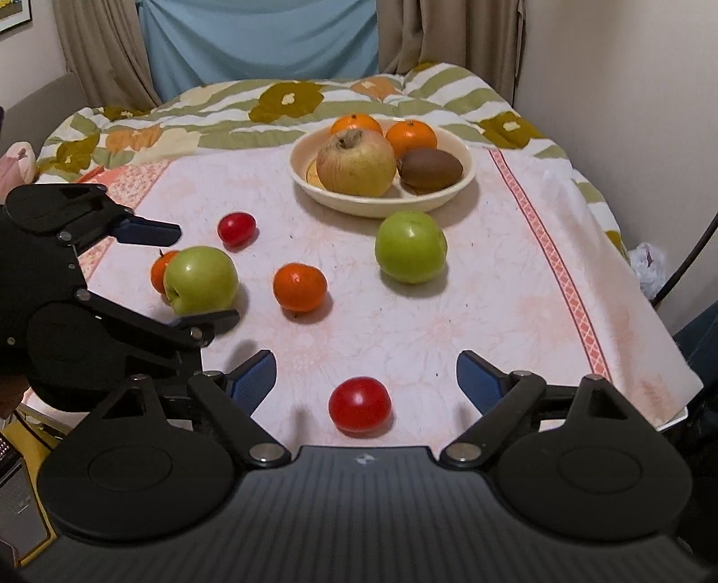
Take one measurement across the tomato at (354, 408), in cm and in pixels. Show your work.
Actual span ≈ 3.4 cm
Opposite edges: (328, 414), (391, 402)
Span in the image = √((391 − 328)² + (414 − 402)²) = 64 px
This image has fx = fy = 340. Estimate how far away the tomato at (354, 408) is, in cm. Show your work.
Depth = focal length × actual span ÷ span in the image = 340 × 3.4 ÷ 64 = 18.1 cm
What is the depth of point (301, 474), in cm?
5.0
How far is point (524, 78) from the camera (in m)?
1.139
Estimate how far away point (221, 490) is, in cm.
4.2
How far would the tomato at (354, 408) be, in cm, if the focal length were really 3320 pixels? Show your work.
Depth = focal length × actual span ÷ span in the image = 3320 × 3.4 ÷ 64 = 176.4 cm
